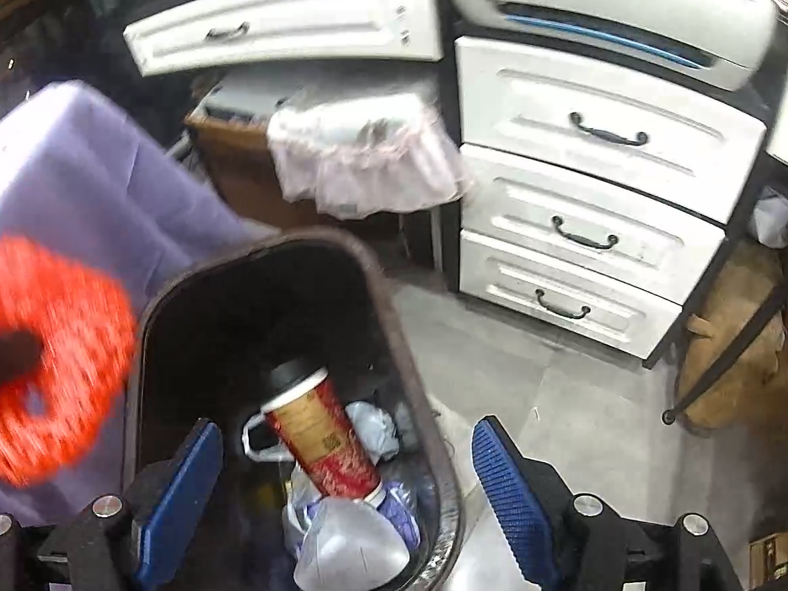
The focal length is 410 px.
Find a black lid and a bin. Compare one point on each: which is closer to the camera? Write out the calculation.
Black lid: at (294, 374), depth ≈ 40.2 cm
Bin: at (414, 378), depth ≈ 24.6 cm
Comparison: 24.6 < 40.2
Answer: bin
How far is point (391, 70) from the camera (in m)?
0.635
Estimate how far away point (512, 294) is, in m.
0.763
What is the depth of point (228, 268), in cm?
35.2
